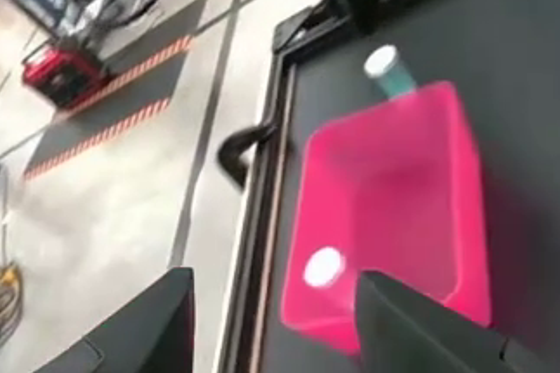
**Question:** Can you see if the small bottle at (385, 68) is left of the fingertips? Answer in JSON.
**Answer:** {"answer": false}

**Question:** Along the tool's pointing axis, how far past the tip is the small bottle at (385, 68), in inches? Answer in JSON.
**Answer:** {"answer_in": 15.8}

